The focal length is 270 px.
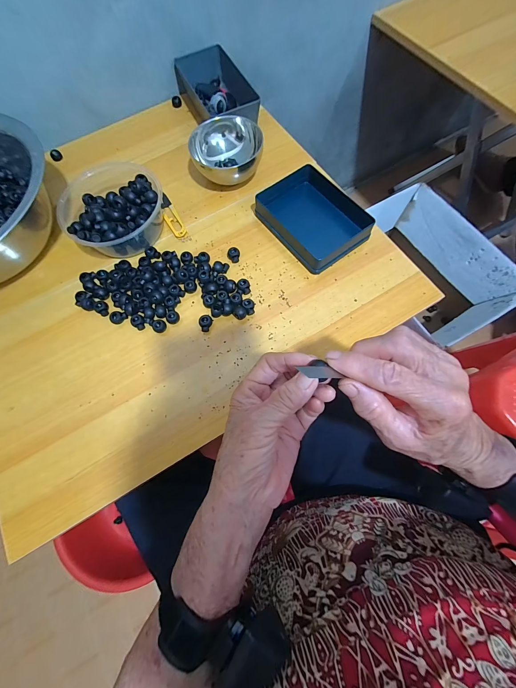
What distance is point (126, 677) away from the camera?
0.20 metres

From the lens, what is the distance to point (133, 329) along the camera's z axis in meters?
0.38

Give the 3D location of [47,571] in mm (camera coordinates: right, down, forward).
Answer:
(-542, 586, 706)

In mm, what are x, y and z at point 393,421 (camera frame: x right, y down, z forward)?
(100, 57, 202)

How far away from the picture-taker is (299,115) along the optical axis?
2.277 feet

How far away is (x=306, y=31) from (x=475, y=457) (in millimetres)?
776

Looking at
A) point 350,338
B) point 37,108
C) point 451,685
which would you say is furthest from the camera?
point 37,108

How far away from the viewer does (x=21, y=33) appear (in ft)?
1.24

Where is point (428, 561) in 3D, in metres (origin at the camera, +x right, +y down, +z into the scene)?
(0.150, 0.191, 0.241)

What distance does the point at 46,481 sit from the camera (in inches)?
12.30

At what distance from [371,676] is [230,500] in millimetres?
148

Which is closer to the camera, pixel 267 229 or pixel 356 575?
pixel 356 575

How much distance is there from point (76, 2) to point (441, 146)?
51.13 inches

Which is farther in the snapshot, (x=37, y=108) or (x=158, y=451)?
(x=37, y=108)

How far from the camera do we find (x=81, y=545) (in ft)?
2.14

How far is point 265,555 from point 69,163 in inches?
26.68

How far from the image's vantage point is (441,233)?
726 millimetres

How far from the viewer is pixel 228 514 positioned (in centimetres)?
20.2

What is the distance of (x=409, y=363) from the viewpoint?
0.19 metres

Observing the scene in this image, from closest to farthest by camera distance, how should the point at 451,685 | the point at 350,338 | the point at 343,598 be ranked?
the point at 451,685
the point at 343,598
the point at 350,338

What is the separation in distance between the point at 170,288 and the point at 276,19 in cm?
55.2

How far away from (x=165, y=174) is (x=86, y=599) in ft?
3.25

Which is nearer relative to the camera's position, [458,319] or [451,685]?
[451,685]
